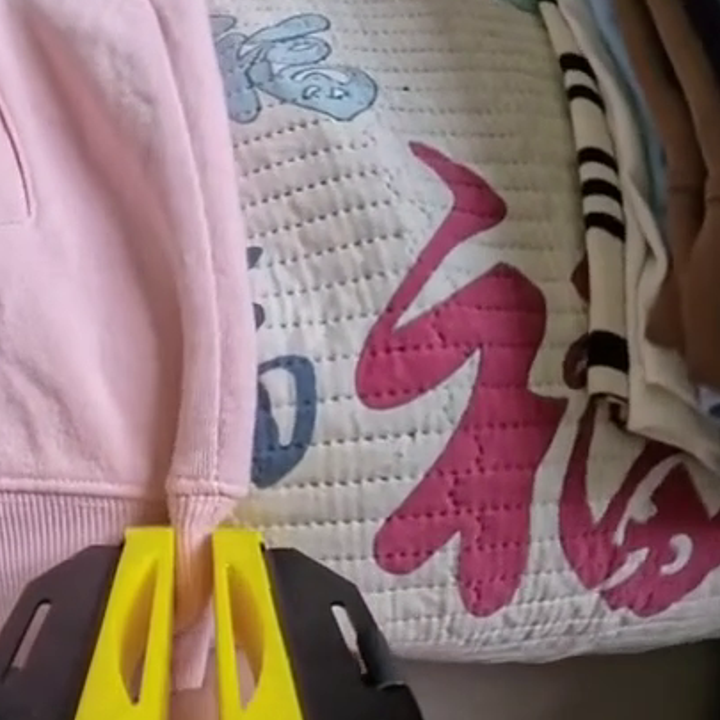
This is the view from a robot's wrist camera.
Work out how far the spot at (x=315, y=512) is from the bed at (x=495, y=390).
13.1 cm or so.
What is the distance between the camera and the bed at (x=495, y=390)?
I'd estimate 31.0 cm.
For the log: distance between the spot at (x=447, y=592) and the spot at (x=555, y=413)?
Somewhere around 13.0 cm.
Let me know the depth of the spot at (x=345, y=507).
About 28.9 cm.
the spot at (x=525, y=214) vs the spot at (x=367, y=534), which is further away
Probably the spot at (x=525, y=214).
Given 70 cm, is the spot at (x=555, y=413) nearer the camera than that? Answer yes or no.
yes
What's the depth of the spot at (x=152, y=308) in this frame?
Roughly 28.3 cm.
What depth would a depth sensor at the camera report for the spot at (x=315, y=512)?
That's 28.7 cm.
